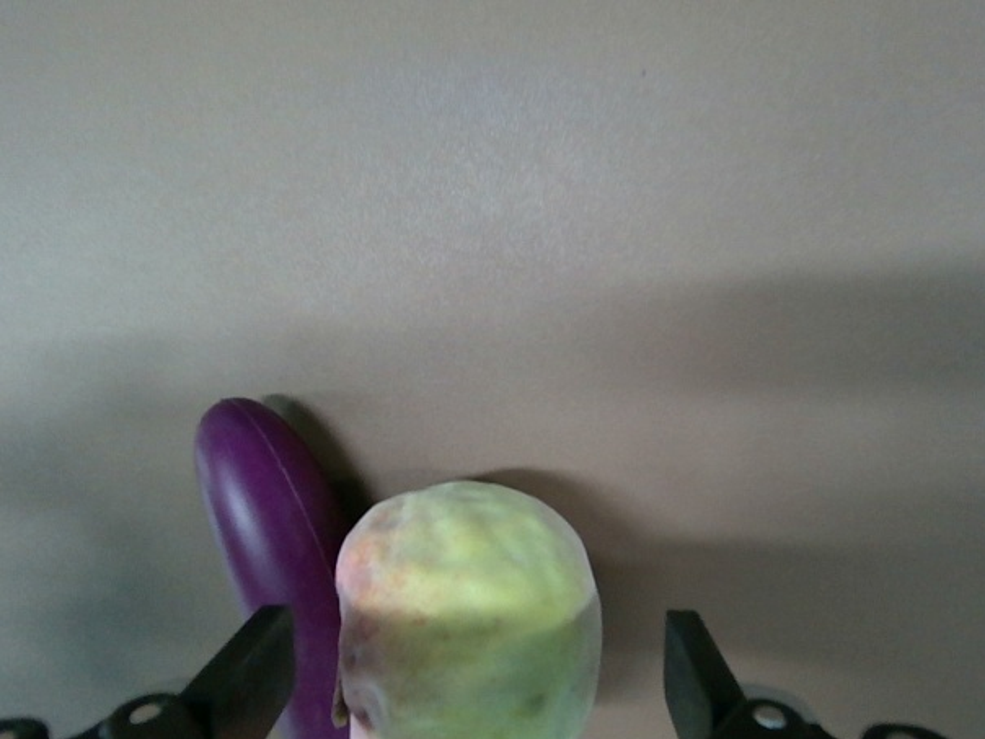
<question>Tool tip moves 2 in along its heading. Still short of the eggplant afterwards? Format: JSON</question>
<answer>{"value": false}</answer>
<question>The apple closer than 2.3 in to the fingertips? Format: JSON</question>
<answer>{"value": true}</answer>
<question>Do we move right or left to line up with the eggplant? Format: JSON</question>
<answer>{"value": "left"}</answer>
